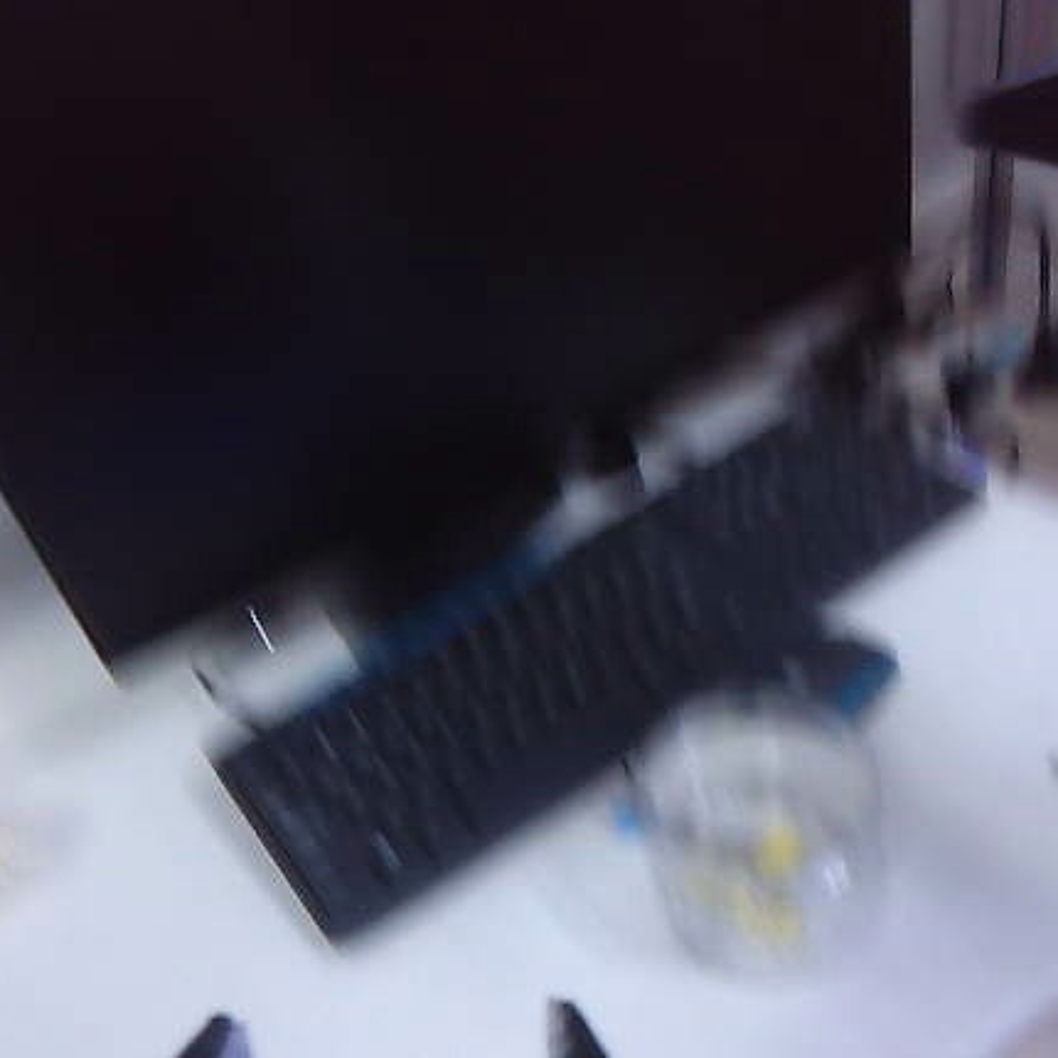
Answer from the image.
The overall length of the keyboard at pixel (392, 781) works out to 42 cm.
